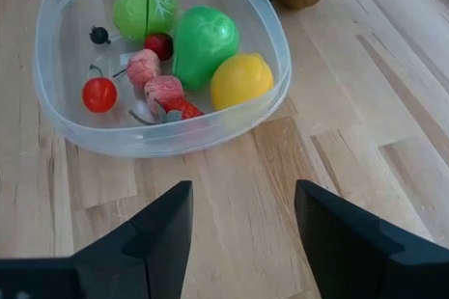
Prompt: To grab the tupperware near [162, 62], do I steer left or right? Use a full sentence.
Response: From the hand's current position, the tupperware near [162, 62] is to the left.

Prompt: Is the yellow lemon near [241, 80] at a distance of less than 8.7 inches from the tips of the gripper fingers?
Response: Yes

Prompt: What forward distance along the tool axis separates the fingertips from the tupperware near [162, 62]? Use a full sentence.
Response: Counting only the direction the gripper points, the tupperware near [162, 62] is ahead of the jaw tips by 16.4 centimeters.

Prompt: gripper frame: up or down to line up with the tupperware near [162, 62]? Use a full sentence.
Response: In the end effector's frame, the vertical direction toward the tupperware near [162, 62] is up.

